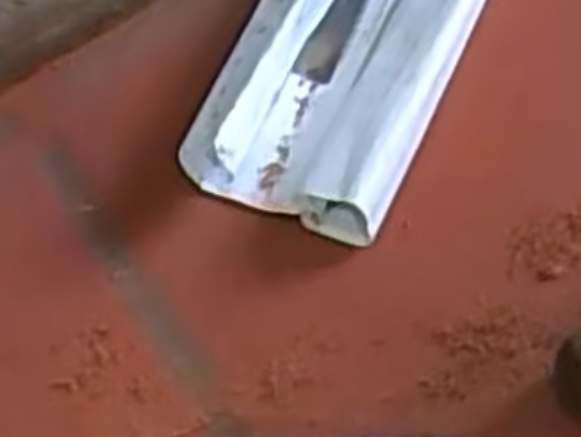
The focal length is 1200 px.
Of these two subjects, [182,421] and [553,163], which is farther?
[553,163]

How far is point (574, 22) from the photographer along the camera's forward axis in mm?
615

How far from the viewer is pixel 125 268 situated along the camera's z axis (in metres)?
0.558

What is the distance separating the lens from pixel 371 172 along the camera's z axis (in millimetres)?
543

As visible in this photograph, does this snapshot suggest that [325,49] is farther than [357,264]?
Yes

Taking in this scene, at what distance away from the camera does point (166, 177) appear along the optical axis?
57.7 cm

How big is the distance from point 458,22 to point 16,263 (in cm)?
24.5

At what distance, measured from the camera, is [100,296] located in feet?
1.800

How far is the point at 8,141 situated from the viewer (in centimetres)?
58.0

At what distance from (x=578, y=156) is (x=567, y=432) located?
14.3 centimetres

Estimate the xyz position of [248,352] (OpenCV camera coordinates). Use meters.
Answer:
(-0.019, 0.060, 0.538)

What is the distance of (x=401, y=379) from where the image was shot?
0.533m

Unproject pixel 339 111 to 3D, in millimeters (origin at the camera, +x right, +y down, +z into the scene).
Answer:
(24, -52, 585)

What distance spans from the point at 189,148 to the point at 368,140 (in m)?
0.082

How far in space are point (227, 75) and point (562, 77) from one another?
17.1cm

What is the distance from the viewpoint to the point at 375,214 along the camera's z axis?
547 mm

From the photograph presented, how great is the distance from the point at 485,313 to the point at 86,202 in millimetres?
193

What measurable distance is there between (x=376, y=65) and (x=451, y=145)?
55 mm

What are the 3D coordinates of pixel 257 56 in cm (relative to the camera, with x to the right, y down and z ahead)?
(-1.6, -7.8, 57.4)

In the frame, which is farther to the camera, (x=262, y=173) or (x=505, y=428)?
(x=262, y=173)

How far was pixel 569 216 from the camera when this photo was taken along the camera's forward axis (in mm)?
575
